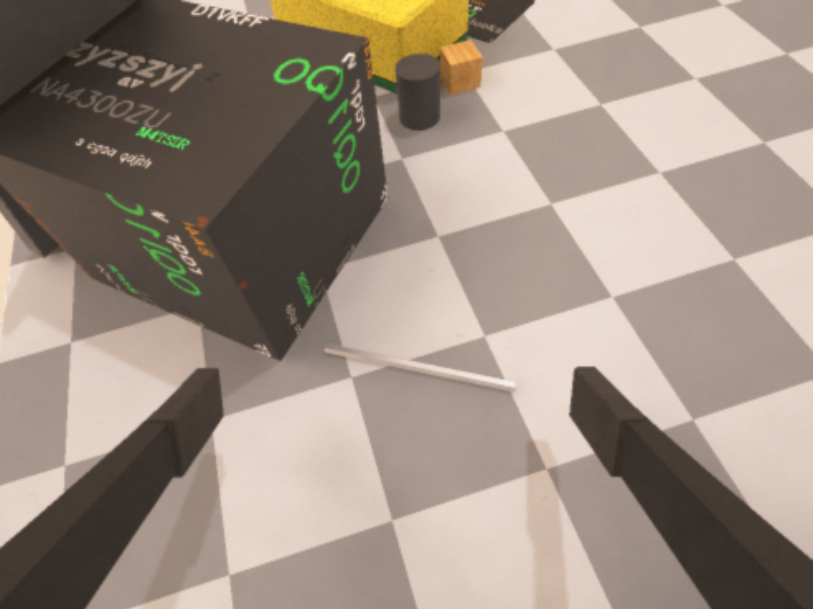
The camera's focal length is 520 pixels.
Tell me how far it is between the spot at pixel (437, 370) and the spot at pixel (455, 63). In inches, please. approximately 7 inches
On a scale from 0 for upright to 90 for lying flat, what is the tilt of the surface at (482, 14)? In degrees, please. approximately 90 deg
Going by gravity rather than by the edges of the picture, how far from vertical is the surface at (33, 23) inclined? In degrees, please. approximately 21 deg
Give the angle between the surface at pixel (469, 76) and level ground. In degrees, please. approximately 90 deg
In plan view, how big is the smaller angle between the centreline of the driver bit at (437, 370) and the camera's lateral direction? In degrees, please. approximately 14 deg
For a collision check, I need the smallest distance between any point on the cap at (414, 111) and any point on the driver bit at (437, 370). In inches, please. approximately 5 inches
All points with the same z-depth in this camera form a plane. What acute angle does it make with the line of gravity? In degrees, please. approximately 57 deg
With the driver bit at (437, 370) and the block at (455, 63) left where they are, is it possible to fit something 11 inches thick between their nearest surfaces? nope
